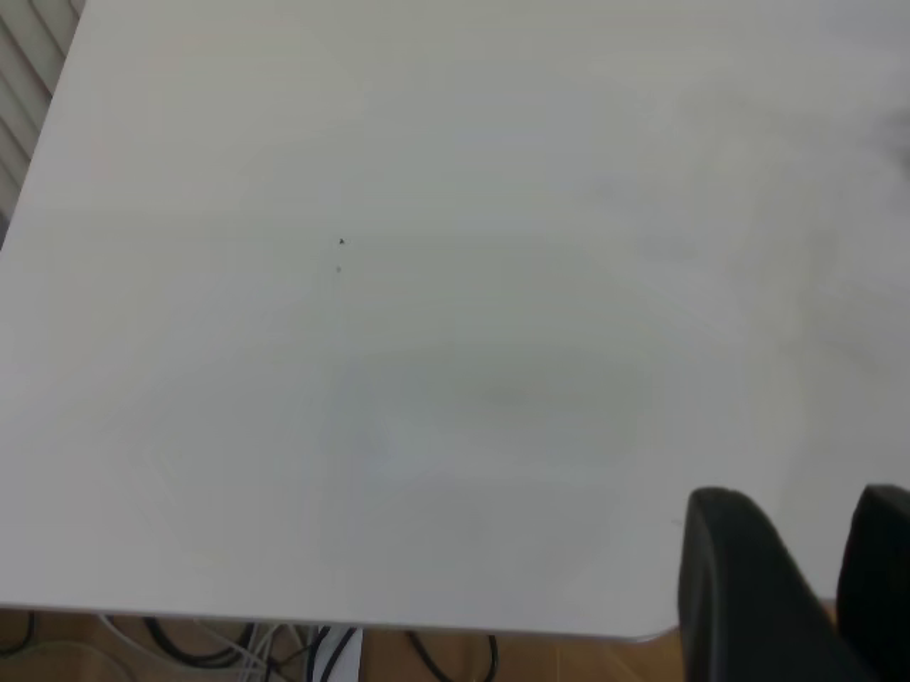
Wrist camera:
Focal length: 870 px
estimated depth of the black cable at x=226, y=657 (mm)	1221
